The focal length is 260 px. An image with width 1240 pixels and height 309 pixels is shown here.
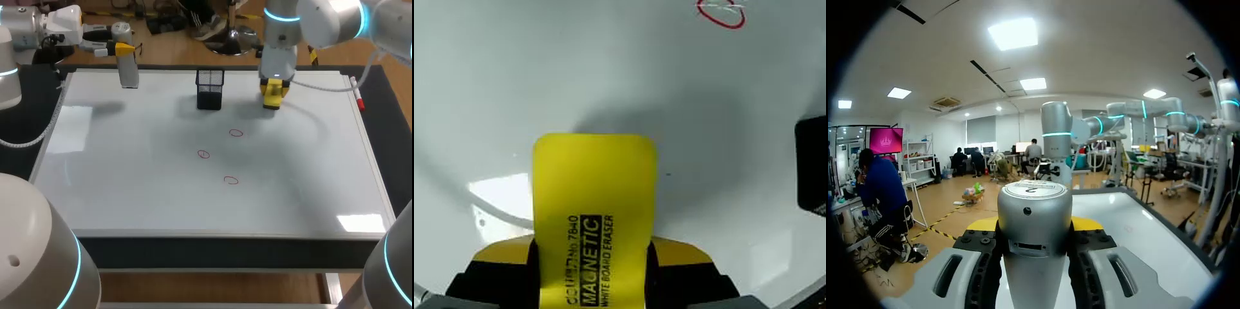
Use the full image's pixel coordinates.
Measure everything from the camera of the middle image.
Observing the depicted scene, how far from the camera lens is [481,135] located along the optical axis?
0.142m

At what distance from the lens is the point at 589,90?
14.6 centimetres

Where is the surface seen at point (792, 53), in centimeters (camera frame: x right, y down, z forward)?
(14.1, -7.5, 15.8)

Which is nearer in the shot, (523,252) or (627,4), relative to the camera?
(523,252)

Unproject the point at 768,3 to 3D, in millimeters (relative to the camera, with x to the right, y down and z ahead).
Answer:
(125, -116, 154)

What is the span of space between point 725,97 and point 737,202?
0.071 m

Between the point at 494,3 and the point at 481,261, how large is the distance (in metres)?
0.157

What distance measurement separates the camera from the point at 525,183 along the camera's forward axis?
0.481ft

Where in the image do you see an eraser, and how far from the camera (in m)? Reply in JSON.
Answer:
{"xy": [593, 239], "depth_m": 0.093}

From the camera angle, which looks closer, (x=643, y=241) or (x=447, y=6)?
(x=643, y=241)

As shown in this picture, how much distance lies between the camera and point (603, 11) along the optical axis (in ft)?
0.469

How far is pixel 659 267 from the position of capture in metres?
0.084

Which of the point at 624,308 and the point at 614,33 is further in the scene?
the point at 614,33

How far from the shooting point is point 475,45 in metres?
0.136

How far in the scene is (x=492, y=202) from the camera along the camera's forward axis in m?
0.145

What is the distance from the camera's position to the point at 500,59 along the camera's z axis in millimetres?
139

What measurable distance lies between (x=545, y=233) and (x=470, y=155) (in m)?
0.088

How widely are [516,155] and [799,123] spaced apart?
204 millimetres
